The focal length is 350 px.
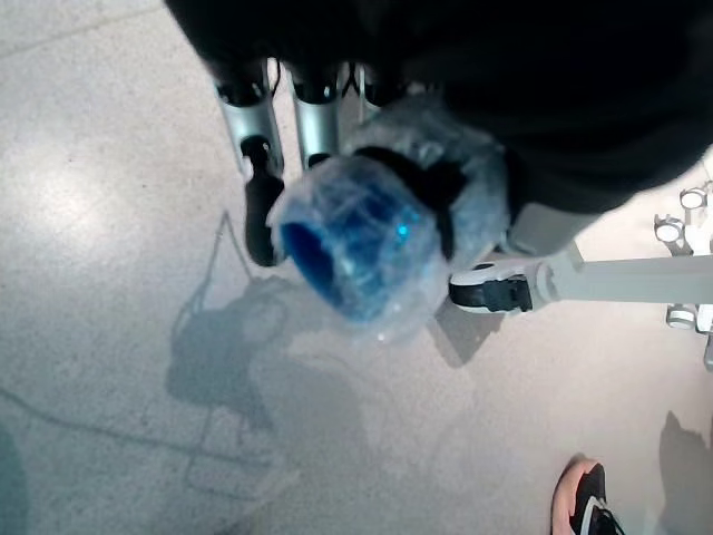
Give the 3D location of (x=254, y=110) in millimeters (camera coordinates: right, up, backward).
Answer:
(-37, 59, -117)

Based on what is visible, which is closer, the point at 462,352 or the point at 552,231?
the point at 552,231

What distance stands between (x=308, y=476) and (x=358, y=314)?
475 millimetres

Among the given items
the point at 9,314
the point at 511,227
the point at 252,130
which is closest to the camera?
the point at 511,227

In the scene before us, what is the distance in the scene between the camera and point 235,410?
436mm

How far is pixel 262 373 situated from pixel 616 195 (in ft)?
1.464

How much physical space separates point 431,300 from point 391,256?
0.018m

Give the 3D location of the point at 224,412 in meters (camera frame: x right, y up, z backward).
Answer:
(-0.172, -0.157, -0.430)

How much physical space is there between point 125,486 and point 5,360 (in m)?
0.178

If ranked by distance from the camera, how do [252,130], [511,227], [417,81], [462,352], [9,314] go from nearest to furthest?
[417,81]
[511,227]
[252,130]
[9,314]
[462,352]

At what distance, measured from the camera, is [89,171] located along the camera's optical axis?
1.299 ft

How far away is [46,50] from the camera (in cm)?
38.6

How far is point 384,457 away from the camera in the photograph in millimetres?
530

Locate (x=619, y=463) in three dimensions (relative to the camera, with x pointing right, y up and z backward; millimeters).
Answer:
(604, -417, -815)

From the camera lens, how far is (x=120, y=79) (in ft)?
1.370

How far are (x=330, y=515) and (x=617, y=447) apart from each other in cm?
72.9

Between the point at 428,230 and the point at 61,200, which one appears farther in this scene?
the point at 61,200

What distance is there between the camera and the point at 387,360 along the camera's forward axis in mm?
548

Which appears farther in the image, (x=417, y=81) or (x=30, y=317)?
(x=30, y=317)

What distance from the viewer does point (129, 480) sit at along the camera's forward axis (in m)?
0.378

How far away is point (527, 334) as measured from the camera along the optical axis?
0.705m

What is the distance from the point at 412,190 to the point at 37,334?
17.96 inches

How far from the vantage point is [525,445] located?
0.674 meters
